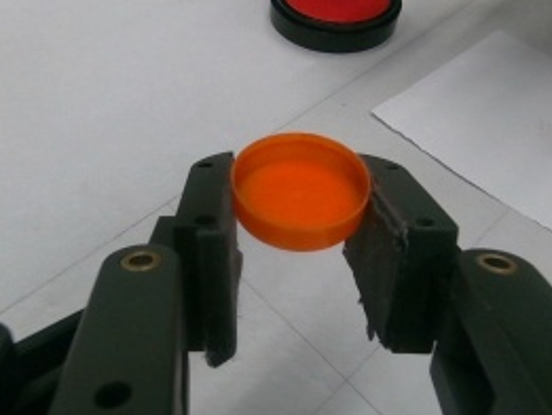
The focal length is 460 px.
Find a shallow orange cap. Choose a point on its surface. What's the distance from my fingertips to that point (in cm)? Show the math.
Where the fingertips would meet: at (282, 217), depth ≈ 10.8 cm
Shallow orange cap: at (301, 181), depth ≈ 8.8 cm
Forward = object depth - fingertip depth = 8.8 - 10.8 = -2.0 cm
Right of the fingertips ≈ 0.3 cm
Down from the fingertips ≈ -0.6 cm
Straight-line distance = sqrt(forward^2 + right^2 + down^2) = sqrt((-2.0)^2 + 0.3^2 + (-0.6)^2) = 2.1 cm
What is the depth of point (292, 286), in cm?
16.0
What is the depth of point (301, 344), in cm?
14.8
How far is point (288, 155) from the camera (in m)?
0.089
